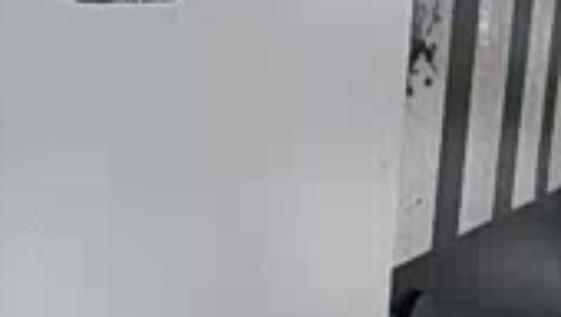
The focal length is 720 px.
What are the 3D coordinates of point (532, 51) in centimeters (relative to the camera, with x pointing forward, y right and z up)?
(390.0, 141.7, 61.7)

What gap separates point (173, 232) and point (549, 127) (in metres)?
4.485

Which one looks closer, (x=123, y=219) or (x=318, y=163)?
(x=123, y=219)

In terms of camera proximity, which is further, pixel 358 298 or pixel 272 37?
pixel 358 298

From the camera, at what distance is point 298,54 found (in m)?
0.474

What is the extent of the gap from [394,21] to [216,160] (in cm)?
24.5

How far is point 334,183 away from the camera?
0.532 metres

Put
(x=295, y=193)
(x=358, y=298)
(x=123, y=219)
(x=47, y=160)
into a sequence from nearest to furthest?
(x=47, y=160) → (x=123, y=219) → (x=295, y=193) → (x=358, y=298)

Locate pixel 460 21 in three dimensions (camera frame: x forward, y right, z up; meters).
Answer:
(2.856, 0.725, 0.558)

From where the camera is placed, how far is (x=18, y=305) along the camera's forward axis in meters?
0.318

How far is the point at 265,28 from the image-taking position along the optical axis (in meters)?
0.441

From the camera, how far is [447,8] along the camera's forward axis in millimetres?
2695

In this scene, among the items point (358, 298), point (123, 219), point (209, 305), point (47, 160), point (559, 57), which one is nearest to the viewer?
point (47, 160)

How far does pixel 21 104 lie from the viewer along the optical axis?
311 millimetres

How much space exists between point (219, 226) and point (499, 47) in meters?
3.171

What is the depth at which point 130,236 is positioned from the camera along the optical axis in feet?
1.205

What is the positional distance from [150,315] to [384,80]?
0.291 m

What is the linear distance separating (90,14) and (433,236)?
2.668 m

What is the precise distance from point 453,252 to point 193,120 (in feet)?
9.497

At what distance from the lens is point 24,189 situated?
316 mm

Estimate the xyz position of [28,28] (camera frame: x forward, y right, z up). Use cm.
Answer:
(31.1, -9.4, 5.0)

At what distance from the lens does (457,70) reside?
2874mm

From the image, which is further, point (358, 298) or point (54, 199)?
point (358, 298)
